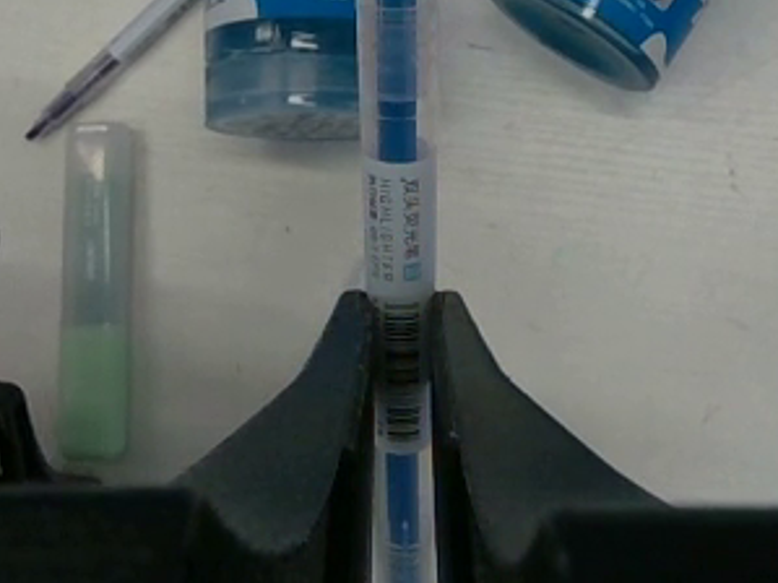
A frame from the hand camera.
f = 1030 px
Question: please estimate depth for the green marker
Roughly is fine.
Answer: Roughly 0.36 m

Question: Tell me the width of the green marker in the real world. Roughly is fine.
Answer: Roughly 0.02 m

Question: How much does the green marker measure along its longest side? Roughly is fine.
Answer: Roughly 0.12 m

